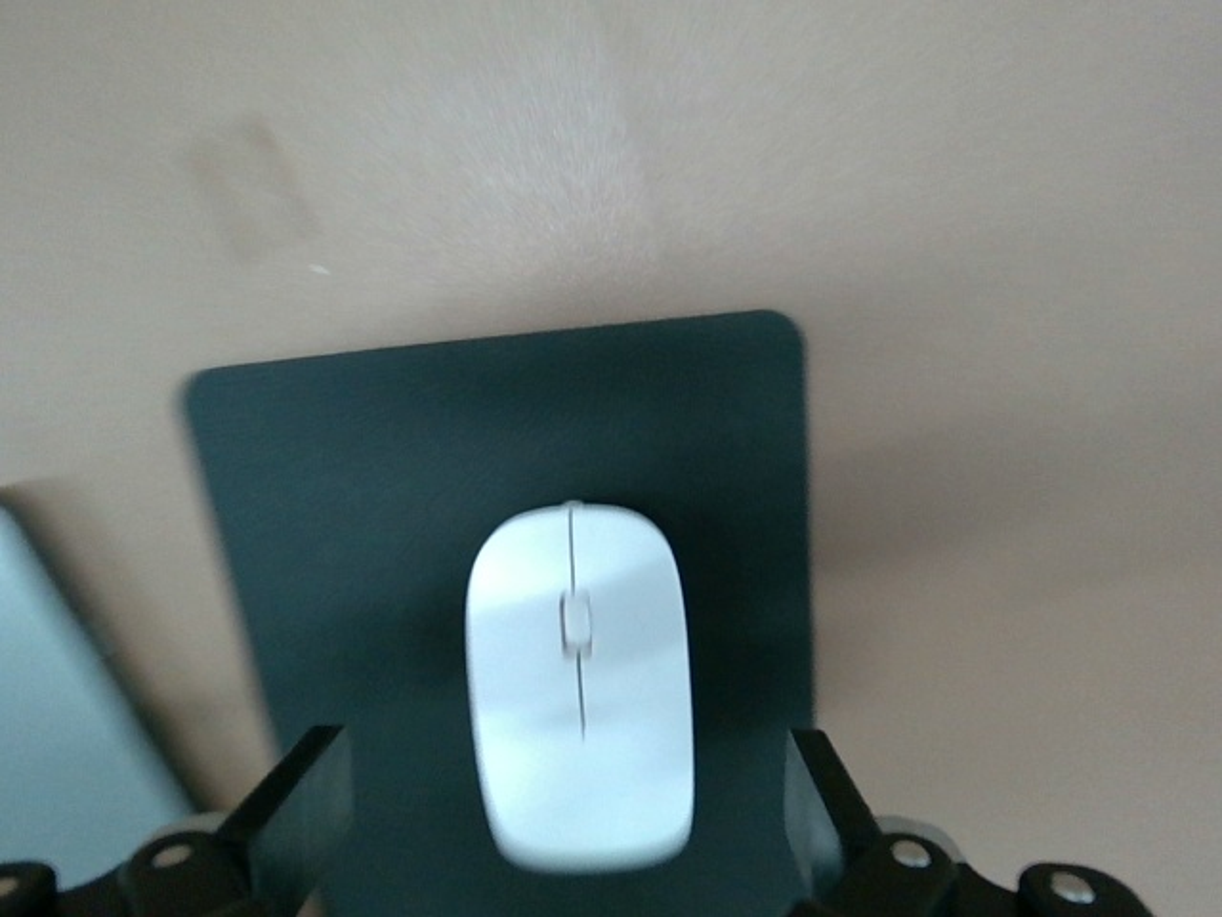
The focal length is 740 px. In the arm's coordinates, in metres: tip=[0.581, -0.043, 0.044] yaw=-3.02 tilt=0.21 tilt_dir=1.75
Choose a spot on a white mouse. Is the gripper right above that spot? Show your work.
White mouse: at (579, 679)
Where the gripper would land: (575, 674)
Error right in the picture ≈ 0.001 m
Error up in the picture ≈ -0.002 m
Picture right, in the arm's axes = (cos(yaw), sin(yaw)) = (cos(-3.02), sin(-3.02)) = (-0.993, -0.121)
Picture up, in the arm's axes = (-sin(yaw), cos(yaw)) = (0.121, -0.993)
Move = error right × picture right + error up × picture up = 0.001 × (-0.993, -0.121) + (-0.002) × (0.121, -0.993) = (-0.001, 0.002) m
Target = tip + move = (0.581, -0.043) + (-0.001, 0.002) = (0.580, -0.041) m
Distance to move = √((-0.001)² + 0.002²) = 0.002 m
Lined up (within 0.02 m)? 0.002 < 0.02, so yes
